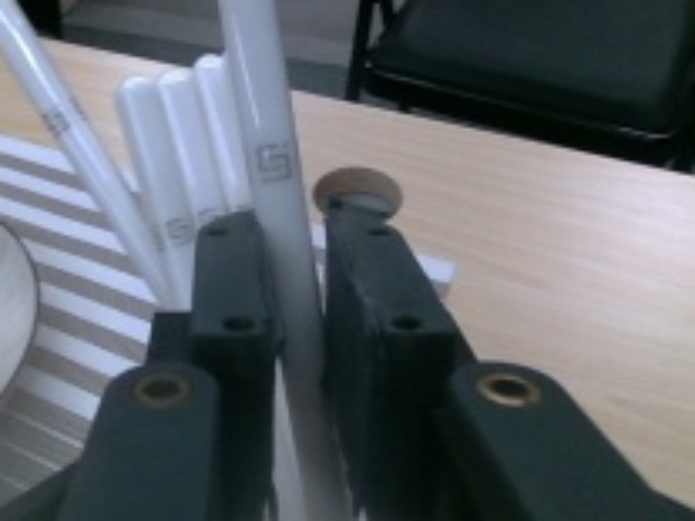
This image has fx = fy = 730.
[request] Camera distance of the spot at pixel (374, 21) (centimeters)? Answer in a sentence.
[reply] I'd say 106 cm.
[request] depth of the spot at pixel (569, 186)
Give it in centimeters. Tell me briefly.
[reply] Maybe 43 cm.
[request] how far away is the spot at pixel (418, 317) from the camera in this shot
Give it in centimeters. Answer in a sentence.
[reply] It's 8 cm away.
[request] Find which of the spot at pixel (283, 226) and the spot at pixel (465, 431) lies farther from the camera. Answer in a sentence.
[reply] The spot at pixel (283, 226) is further away.
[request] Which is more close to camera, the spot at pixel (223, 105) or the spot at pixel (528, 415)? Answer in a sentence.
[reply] Pretty sure it's the spot at pixel (528, 415).
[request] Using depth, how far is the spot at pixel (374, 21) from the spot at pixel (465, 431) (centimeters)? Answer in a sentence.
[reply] The distance is about 105 cm.
